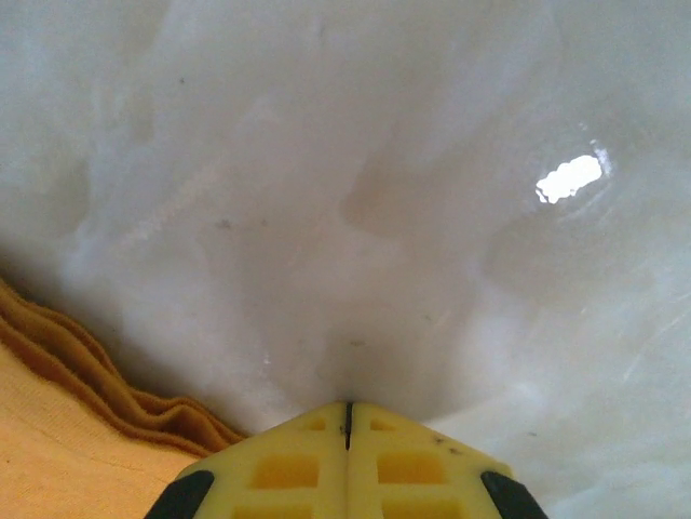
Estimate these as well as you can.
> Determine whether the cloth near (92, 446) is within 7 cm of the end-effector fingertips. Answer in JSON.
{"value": true}
